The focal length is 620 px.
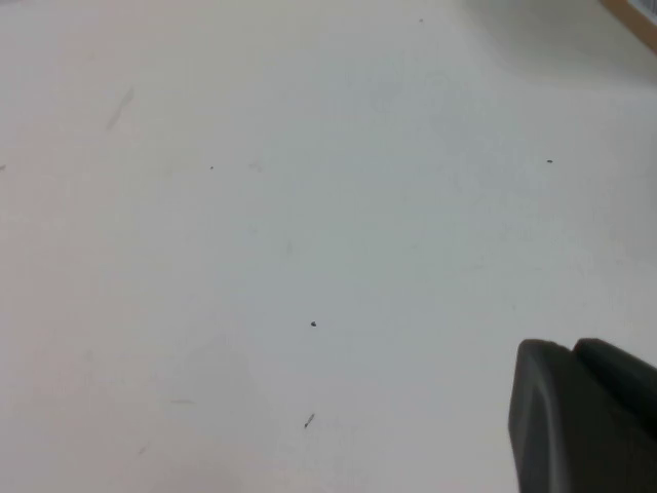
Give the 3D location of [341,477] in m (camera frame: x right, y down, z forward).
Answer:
(0.006, 0.079, 0.227)

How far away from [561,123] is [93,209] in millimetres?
274

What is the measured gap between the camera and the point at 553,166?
0.341 meters

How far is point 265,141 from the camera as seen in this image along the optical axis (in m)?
0.391

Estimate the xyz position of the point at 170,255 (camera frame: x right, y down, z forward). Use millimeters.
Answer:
(-80, -3, 323)

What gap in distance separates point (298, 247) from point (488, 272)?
3.71 inches

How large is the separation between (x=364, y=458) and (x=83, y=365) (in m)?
0.132

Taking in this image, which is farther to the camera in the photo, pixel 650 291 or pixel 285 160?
pixel 285 160

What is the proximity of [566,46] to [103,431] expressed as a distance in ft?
1.248

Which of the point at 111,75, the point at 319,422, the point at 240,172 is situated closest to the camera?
the point at 319,422

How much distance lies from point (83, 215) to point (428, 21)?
0.302 meters

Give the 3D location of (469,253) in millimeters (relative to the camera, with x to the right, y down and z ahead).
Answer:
(70, -3, 301)

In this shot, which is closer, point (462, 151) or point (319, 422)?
point (319, 422)

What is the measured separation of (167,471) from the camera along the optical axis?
23.6 centimetres

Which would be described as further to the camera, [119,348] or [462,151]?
[462,151]

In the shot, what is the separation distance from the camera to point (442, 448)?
0.757 feet

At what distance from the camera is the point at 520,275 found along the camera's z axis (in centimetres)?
28.6

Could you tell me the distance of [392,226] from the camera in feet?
1.052

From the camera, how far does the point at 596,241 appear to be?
29.6cm

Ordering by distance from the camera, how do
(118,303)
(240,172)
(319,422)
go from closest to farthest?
1. (319,422)
2. (118,303)
3. (240,172)

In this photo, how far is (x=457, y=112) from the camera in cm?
39.0

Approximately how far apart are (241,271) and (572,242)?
16.0 cm

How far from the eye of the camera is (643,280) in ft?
0.904
